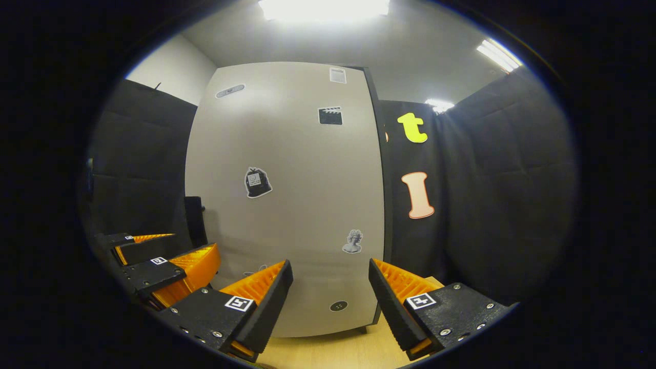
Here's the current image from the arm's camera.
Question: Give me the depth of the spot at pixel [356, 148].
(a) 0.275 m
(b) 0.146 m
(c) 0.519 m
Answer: a

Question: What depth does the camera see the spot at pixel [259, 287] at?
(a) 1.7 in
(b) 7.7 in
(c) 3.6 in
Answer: c

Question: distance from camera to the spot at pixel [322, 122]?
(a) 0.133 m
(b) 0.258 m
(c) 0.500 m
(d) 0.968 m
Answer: b

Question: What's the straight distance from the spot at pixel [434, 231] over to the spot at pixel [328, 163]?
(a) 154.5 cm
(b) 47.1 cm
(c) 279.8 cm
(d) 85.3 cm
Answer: d

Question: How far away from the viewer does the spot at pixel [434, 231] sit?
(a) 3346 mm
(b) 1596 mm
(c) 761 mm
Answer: c

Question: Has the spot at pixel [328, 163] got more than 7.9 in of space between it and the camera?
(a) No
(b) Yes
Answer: b

